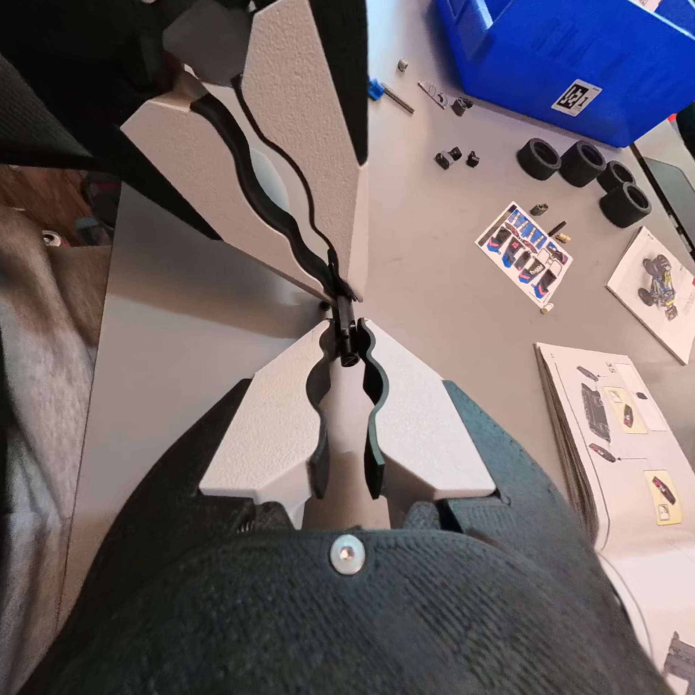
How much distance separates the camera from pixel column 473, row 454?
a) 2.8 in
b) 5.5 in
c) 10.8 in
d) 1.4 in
a
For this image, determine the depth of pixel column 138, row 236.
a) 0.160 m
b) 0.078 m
a
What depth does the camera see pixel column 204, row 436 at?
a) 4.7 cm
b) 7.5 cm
b
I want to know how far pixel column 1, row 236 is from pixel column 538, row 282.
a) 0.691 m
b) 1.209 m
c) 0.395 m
c
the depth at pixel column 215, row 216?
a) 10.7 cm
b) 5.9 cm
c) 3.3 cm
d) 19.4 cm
a
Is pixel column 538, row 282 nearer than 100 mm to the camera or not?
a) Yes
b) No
b
